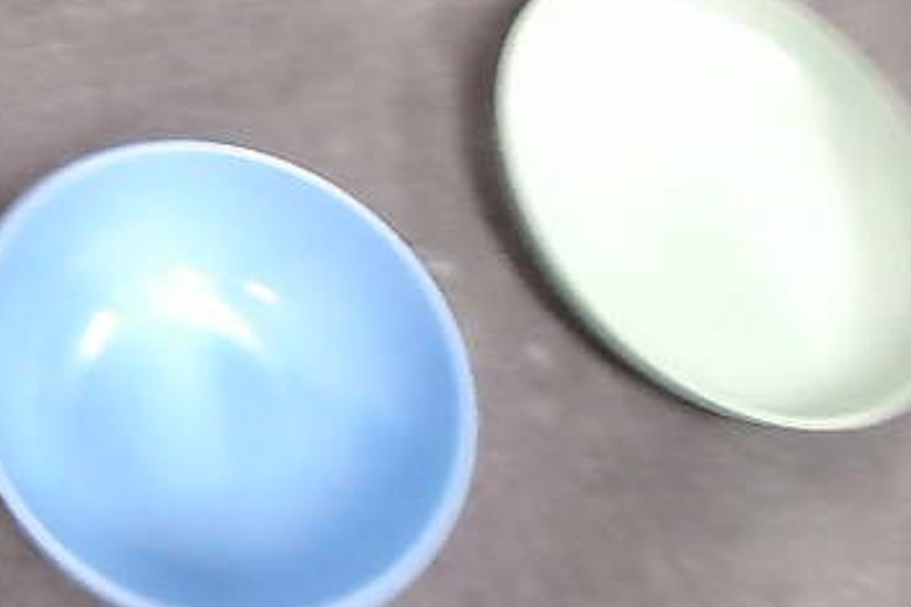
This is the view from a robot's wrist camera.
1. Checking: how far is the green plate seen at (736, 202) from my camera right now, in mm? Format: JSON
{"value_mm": 466}
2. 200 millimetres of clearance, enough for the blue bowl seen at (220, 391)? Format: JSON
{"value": true}
